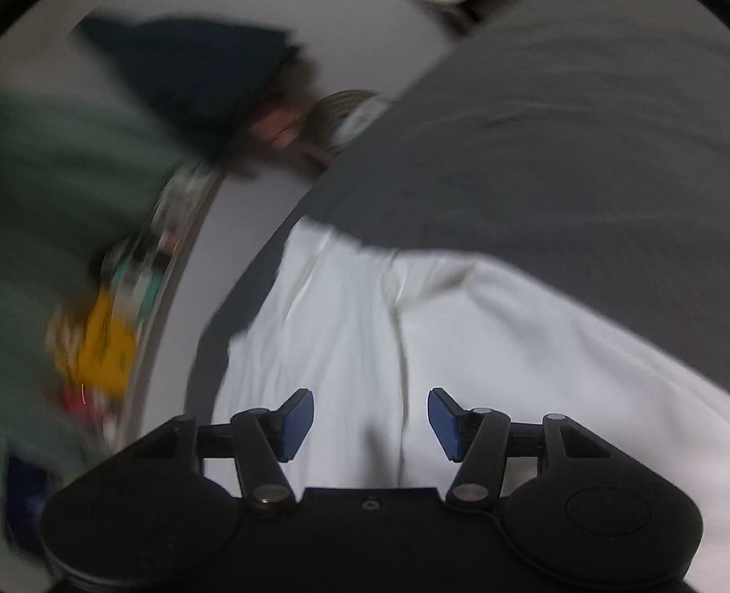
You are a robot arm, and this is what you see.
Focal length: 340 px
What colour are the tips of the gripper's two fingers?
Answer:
The tips of the gripper's fingers are blue.
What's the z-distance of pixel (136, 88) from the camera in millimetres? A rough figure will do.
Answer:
804 millimeters.
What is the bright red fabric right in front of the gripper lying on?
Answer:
The fabric is white, not red; it lies on a dark grey surface.
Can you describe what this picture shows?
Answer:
A black gripper is held over a piece of white fabric lying on a dark grey cloth-covered surface, with blurry colourful clutter and a dark draped item in the background.
